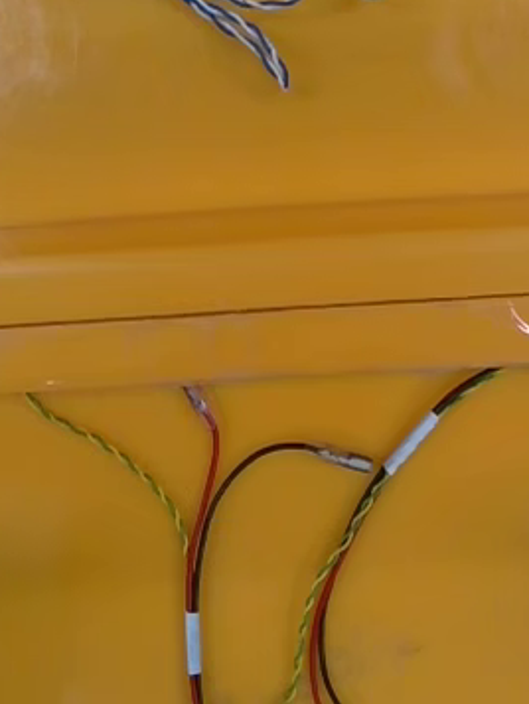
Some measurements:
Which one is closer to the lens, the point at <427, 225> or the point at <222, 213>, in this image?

the point at <427, 225>

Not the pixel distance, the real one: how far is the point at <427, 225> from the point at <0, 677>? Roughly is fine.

21 centimetres

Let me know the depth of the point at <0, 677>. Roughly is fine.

27 centimetres

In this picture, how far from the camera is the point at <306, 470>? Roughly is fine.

25 centimetres

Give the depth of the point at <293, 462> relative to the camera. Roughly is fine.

25 centimetres

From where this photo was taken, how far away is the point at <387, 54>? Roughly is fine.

22 centimetres

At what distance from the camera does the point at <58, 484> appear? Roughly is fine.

25 centimetres

